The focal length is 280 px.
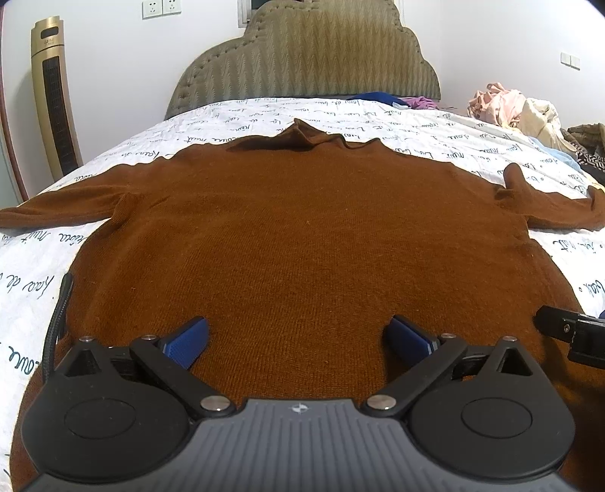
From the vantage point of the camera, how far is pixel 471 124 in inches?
23.80

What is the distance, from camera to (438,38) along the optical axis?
158.3cm

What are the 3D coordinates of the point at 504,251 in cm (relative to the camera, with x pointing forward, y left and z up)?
(18.3, -16.5, -0.1)

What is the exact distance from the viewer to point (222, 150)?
354 millimetres

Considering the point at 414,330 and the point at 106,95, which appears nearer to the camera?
the point at 414,330

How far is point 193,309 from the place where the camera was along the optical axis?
0.14 metres

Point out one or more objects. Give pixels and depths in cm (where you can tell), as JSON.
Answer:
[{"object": "brown knit sweater", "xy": [302, 226], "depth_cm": 20.8}, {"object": "padded olive headboard", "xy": [310, 61], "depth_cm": 120.3}, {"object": "gold tower fan", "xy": [52, 98]}]

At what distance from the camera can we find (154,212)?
226mm

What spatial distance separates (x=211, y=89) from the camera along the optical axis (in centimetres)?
103.3

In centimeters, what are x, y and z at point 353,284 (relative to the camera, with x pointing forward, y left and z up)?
(16.1, -3.1, -1.9)

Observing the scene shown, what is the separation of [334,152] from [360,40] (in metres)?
1.46

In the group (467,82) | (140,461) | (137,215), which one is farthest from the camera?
(467,82)

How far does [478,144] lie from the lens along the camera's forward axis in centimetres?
46.8

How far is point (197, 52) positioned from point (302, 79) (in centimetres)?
54.8

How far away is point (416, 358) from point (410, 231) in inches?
4.98

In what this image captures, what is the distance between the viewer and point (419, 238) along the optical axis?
0.20 meters

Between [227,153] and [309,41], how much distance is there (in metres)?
1.22

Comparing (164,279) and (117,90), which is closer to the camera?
(164,279)
